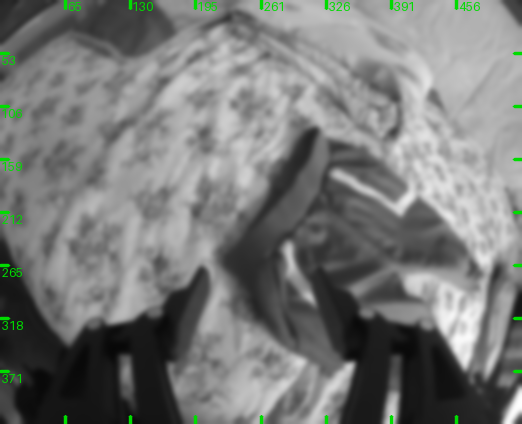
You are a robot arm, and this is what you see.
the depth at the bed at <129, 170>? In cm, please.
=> 22.1 cm.
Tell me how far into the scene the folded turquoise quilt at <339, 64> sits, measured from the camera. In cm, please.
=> 30.5 cm.
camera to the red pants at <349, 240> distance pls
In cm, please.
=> 25.7 cm.
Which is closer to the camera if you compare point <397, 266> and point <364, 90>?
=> Point <397, 266>.
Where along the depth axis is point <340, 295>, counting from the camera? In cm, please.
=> 8.7 cm.
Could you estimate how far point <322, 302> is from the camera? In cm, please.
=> 9.7 cm.
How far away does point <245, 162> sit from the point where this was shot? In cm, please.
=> 26.7 cm.
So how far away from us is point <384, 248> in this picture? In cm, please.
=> 26.7 cm.
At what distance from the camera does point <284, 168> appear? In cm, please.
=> 27.8 cm.
